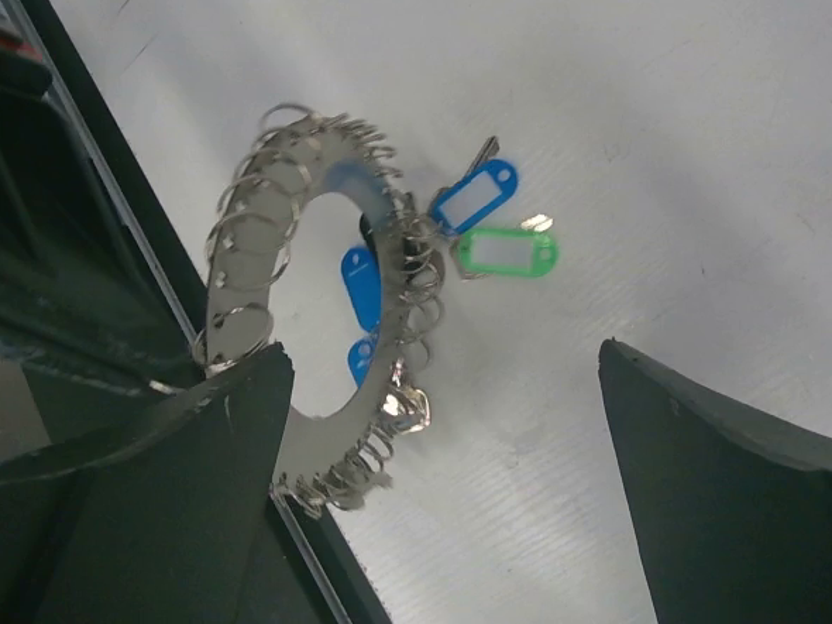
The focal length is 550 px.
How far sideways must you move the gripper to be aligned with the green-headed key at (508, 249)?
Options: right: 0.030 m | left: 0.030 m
right: 0.030 m
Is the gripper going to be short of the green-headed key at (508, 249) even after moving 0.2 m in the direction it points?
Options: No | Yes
No
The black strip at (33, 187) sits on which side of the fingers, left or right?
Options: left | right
left
